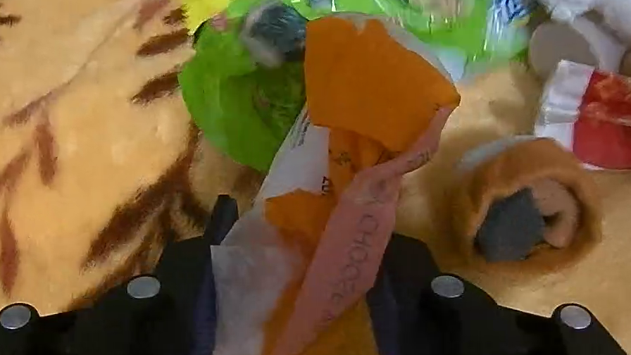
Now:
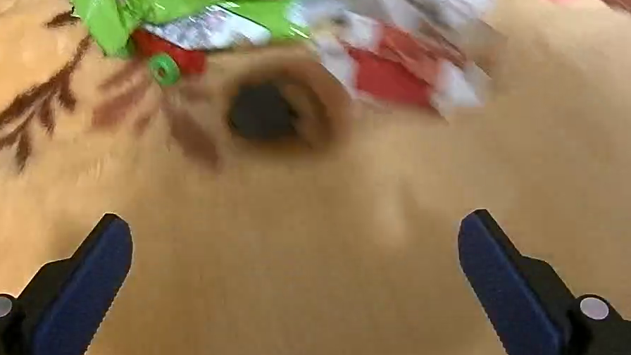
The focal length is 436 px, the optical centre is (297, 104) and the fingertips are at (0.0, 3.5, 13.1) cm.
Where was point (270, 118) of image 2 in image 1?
[524, 231]
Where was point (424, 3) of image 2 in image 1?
[630, 39]
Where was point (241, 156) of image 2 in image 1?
[489, 281]
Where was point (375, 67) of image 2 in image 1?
[594, 129]
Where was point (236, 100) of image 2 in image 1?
[483, 213]
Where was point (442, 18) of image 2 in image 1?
out of view
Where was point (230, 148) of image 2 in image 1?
[473, 272]
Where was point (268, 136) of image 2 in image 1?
[522, 254]
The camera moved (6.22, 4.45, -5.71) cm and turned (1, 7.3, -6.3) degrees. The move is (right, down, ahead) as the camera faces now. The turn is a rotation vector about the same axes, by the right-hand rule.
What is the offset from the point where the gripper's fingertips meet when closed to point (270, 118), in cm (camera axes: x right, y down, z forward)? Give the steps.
Match in image 1: (524, 231)
Lens distortion: too large to triangulate
Depth by eye ≈ 18.4 cm
Right of the camera = (x - centre x) × depth / focal length = (270 - 297) × 18.4 / 436 = -1.1 cm
Down from the camera = (y - centre y) × depth / focal length = (118 - 104) × 18.4 / 436 = 0.6 cm
Offset = (right, down, depth) - fingertips = (-1.1, 0.6, 18.4) - (0.0, 3.5, 13.1) = (-1.1, -2.9, 5.3) cm
Between the fingers? no
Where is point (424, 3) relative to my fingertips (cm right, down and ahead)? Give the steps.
Match in image 1: (630, 39)
Lens distortion: too large to triangulate
Depth by eye ≈ 22.5 cm
Right of the camera ≈ 6.9 cm
Down from the camera ≈ -5.4 cm
Offset = (right, down, depth) - fingertips = (6.9, -5.4, 22.5) - (0.0, 3.5, 13.1) = (6.9, -8.9, 9.4) cm
Between the fingers? no
